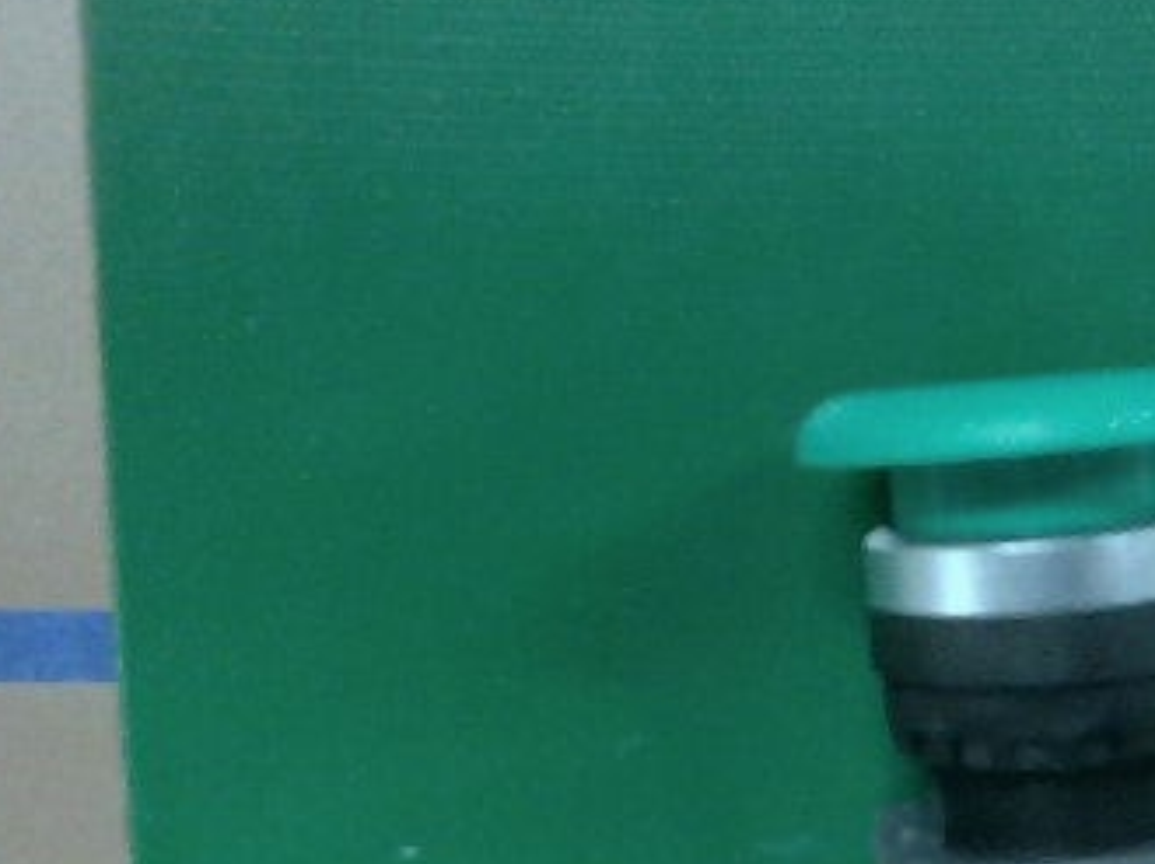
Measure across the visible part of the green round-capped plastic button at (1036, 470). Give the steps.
Real span: about 1.3 cm
Opposite edges: (1029, 380), (1042, 537)
Span in pixels = sqrt((1042 - 1029)^2 + (537 - 380)^2) = 158 px
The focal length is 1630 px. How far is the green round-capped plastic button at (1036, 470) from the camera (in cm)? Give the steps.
Depth = focal length * real span / span in pixels = 1630 * 1.3 / 158 = 13.4 cm
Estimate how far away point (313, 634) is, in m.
0.150
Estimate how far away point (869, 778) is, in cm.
15.2
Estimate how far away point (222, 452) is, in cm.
14.8
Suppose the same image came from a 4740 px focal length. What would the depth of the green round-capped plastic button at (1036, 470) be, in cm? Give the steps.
Depth = focal length * real span / span in pixels = 4740 * 1.3 / 158 = 39.0 cm
